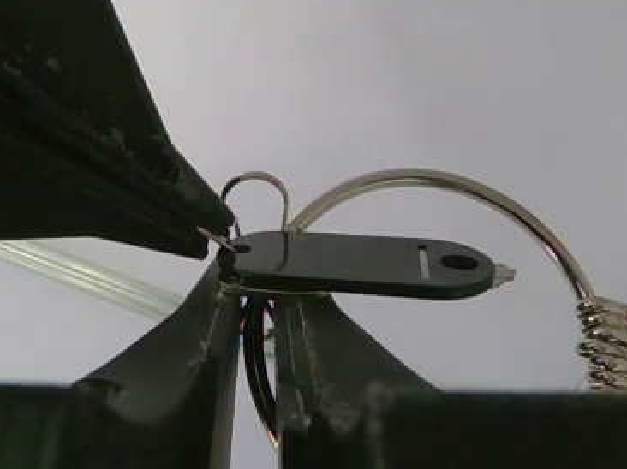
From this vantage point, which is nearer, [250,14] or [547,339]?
[250,14]

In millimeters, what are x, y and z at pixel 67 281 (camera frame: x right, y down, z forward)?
(-332, 63, 887)

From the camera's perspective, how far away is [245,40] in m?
0.707

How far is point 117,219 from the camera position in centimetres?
10.1

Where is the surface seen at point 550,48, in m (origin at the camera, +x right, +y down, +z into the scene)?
(0.228, -0.179, 0.641)

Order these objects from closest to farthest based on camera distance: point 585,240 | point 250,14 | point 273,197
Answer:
1. point 250,14
2. point 585,240
3. point 273,197

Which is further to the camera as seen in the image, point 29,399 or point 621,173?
point 621,173

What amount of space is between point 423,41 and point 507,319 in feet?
1.211

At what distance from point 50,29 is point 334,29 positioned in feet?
2.076

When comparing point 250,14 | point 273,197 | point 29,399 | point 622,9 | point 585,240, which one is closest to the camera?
point 29,399

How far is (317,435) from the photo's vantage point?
0.044 m

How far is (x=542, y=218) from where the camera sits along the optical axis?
0.750 metres

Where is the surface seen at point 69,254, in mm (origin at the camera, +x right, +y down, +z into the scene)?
(-332, 27, 890)

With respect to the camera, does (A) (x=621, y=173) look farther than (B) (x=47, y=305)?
No

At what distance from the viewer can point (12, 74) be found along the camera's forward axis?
77 millimetres

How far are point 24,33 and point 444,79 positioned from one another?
25.43 inches

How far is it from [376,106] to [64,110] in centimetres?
65.5

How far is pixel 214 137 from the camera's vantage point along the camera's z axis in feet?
2.595

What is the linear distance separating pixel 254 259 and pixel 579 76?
0.615 m

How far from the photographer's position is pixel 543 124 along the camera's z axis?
2.252 ft

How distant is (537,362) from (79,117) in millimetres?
865

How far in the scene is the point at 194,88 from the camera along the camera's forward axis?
0.757 meters

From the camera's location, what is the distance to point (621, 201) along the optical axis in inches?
28.19
